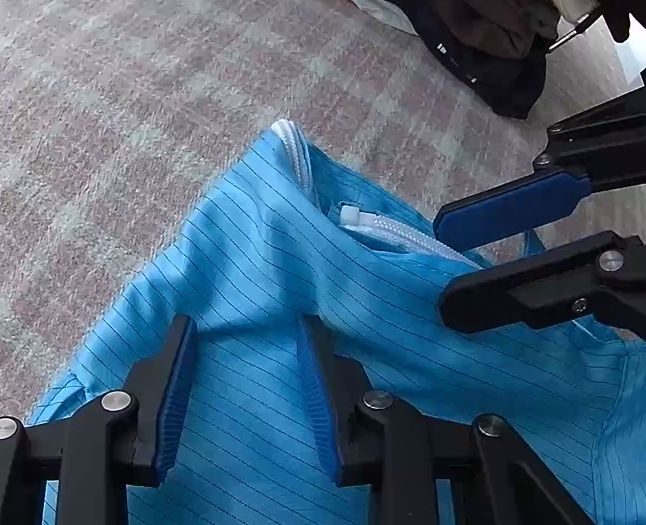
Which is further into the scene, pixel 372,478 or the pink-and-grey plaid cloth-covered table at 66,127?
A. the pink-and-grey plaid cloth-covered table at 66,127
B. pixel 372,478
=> A
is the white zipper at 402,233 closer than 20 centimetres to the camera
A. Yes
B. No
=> A
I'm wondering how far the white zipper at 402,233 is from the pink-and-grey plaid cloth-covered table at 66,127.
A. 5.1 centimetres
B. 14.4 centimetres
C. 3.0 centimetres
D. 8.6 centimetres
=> B
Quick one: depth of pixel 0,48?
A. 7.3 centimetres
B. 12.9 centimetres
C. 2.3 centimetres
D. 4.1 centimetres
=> B
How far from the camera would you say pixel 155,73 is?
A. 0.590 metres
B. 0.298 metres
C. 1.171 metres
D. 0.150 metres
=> D
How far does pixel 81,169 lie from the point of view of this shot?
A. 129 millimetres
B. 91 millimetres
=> A
